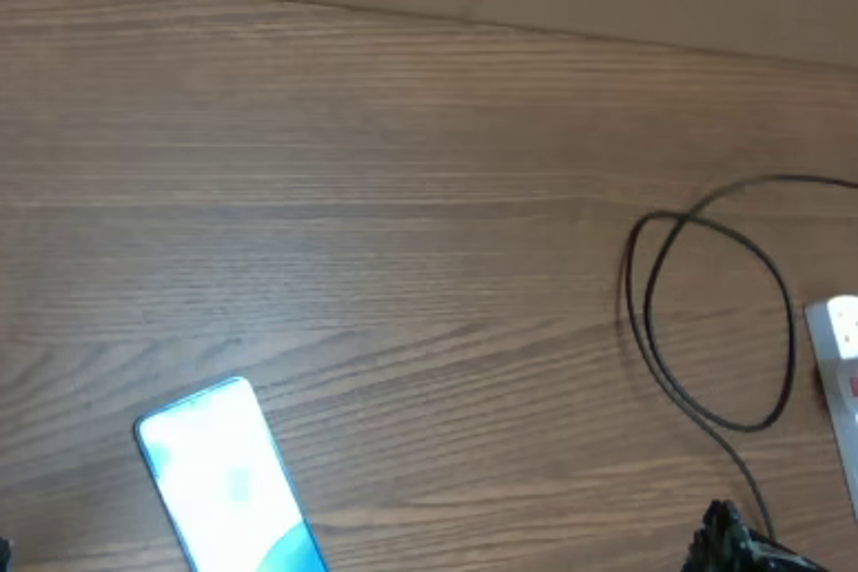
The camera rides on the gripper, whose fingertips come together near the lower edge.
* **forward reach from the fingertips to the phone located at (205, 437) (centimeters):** 29.4
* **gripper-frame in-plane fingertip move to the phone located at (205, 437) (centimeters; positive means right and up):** (-9.5, -20.4)
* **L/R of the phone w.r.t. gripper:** left
